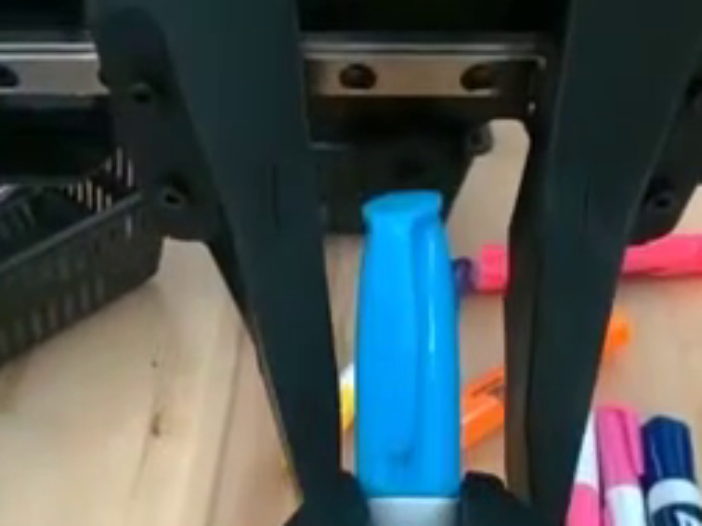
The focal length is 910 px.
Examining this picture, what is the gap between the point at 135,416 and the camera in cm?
31.2

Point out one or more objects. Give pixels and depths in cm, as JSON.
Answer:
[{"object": "blue cap", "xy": [405, 332], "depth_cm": 10.1}]

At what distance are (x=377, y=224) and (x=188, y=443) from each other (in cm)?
21.6

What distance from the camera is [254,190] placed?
124 millimetres

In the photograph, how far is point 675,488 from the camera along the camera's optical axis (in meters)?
0.28

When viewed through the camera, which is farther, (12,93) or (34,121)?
(34,121)

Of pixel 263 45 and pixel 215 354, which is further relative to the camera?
pixel 215 354

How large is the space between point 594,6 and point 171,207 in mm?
75

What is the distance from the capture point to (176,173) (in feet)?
0.49

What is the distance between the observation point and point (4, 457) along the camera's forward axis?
0.30 m

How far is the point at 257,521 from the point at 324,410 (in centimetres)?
18.2

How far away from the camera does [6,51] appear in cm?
15.2

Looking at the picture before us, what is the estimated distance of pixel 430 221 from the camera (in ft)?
0.35

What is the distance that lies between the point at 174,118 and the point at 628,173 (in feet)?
0.22

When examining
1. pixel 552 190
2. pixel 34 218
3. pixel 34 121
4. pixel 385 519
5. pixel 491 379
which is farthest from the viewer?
pixel 34 218

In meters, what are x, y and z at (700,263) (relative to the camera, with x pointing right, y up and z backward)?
(0.141, -0.001, -0.370)

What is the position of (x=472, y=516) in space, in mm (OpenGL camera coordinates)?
(13, -26, -92)

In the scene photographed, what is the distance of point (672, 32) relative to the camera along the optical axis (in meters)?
0.13
